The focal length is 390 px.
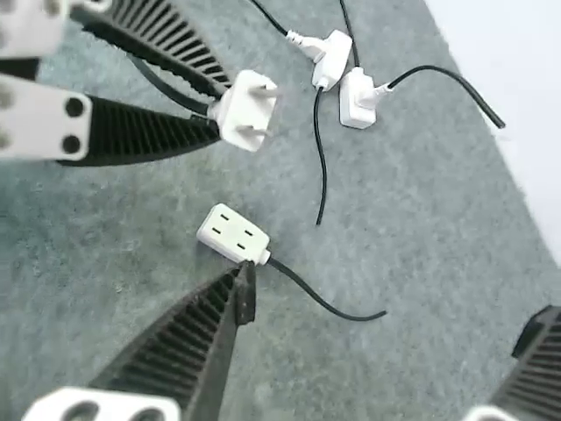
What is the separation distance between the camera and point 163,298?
282 mm

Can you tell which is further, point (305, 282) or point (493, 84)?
point (493, 84)

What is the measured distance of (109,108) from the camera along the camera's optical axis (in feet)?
0.414

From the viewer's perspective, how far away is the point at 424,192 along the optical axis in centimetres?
41.2

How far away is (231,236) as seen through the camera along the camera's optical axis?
29.4 cm

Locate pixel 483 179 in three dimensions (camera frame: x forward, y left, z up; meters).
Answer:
(0.454, -0.223, 0.036)

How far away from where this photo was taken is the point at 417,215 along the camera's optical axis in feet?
1.313

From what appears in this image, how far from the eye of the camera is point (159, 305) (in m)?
0.280

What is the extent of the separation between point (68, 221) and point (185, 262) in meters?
0.082

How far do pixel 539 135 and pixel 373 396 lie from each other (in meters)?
0.332

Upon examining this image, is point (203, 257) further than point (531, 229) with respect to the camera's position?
No

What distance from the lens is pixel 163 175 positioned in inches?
11.84

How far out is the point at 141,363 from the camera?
0.276 feet

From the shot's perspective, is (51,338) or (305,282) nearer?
(51,338)

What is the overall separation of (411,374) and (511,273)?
17.8 centimetres

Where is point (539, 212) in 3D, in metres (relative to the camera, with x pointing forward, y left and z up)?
(0.470, -0.297, -0.002)

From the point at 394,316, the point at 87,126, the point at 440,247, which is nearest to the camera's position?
the point at 87,126

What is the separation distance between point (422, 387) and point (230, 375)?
0.594ft

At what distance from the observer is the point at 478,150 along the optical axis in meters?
0.462

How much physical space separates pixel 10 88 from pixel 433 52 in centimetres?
46.8

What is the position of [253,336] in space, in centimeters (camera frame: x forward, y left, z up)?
(30.3, 2.7, -9.6)

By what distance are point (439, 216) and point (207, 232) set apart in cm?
25.0

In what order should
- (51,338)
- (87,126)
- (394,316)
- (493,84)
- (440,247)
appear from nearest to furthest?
(87,126)
(51,338)
(394,316)
(440,247)
(493,84)
